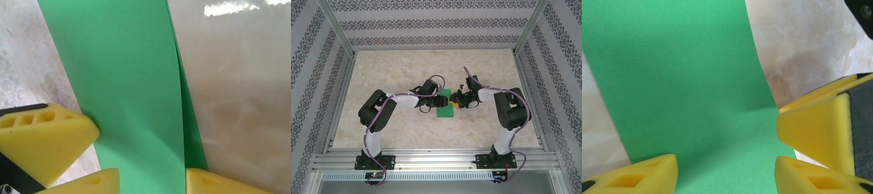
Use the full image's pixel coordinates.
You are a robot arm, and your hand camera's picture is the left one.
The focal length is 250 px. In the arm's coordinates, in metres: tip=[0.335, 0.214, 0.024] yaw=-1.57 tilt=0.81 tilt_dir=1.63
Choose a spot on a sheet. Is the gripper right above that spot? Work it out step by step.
Sheet: pixel (113, 58)
Spot straight below the gripper: (176, 161)
Error right in the image ≈ -0.037 m
Error up in the image ≈ 0.035 m
Image right, in the arm's axes = (cos(yaw), sin(yaw)) = (cos(-1.57), sin(-1.57)) = (0.001, -1.000)
Image up, in the arm's axes = (-sin(yaw), cos(yaw)) = (1.000, 0.001)
Move = error right * image right + error up * image up = -0.037 * (0.001, -1.000) + 0.035 * (1.000, 0.001) = (0.035, 0.037) m
Target = tip + move = (0.335, 0.214) + (0.035, 0.037) = (0.370, 0.251) m
Length of the move = sqrt(0.035^2 + 0.037^2) = 0.051 m
Lined up (within 0.02 m)? 0.051 >= 0.02, so no
